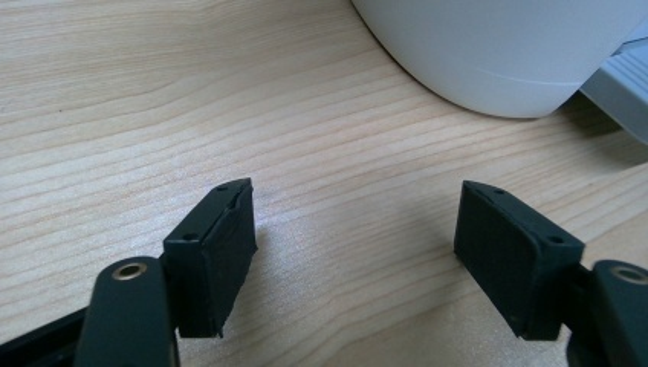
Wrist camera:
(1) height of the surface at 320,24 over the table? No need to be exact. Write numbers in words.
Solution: zero centimetres
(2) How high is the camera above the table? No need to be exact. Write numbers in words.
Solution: ten centimetres
